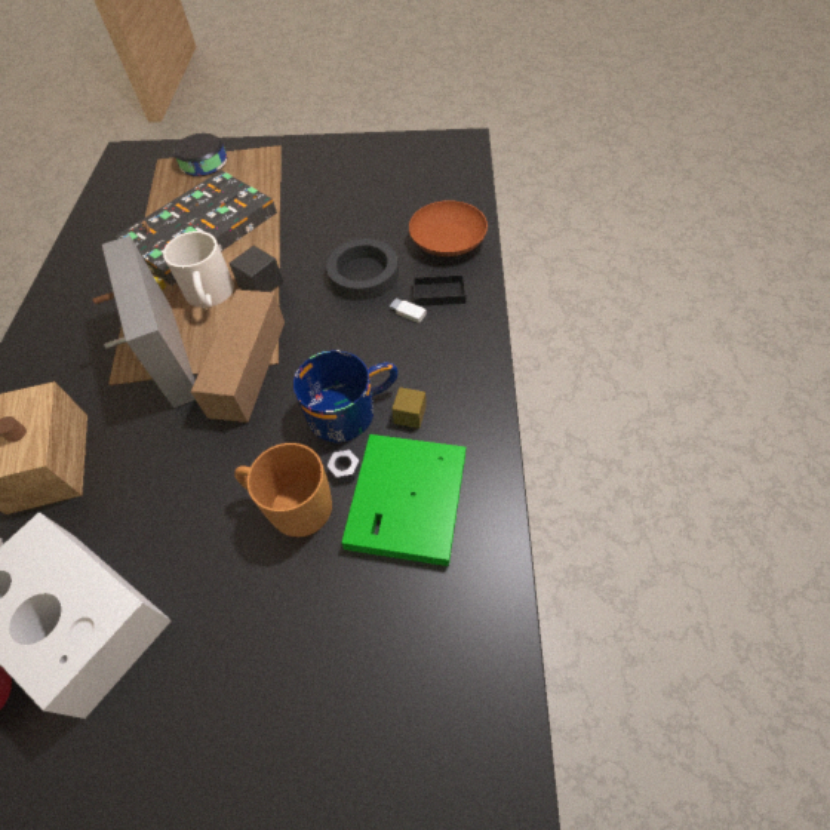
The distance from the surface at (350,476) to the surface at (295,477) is 6.4 cm.
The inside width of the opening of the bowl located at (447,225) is 11.4 cm.
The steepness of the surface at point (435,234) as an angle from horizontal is 2 deg.
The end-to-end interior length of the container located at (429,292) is 7.0 cm.
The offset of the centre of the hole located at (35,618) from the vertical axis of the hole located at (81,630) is 4.8 cm.
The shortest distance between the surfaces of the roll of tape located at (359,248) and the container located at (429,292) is 2.6 cm.
